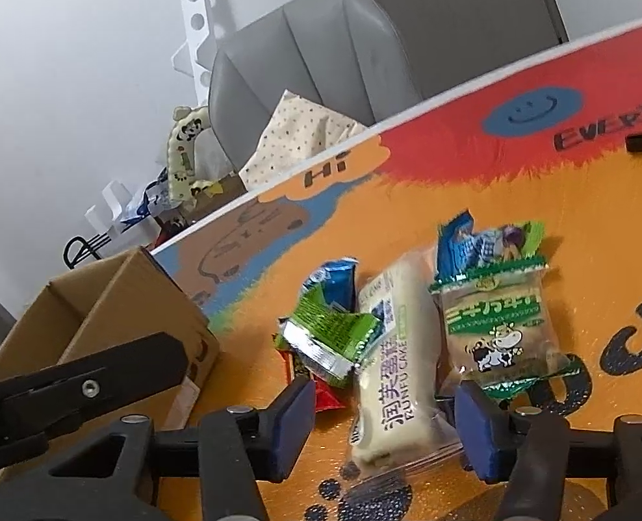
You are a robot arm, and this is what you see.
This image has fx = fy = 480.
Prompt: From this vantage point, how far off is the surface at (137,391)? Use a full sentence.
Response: In this image, the depth of the surface at (137,391) is roughly 5.4 in.

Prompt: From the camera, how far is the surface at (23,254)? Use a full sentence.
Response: Relative to the camera, the surface at (23,254) sits at a depth of 95.2 in.

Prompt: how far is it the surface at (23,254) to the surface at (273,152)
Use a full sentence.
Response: The distance separating the surface at (23,254) and the surface at (273,152) is roughly 83.9 in.

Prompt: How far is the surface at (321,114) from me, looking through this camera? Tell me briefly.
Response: The surface at (321,114) sits 39.8 in from the camera.

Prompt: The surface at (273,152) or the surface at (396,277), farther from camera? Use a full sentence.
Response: In this photo, of the surface at (273,152) and the surface at (396,277), the more distant one is the surface at (273,152).

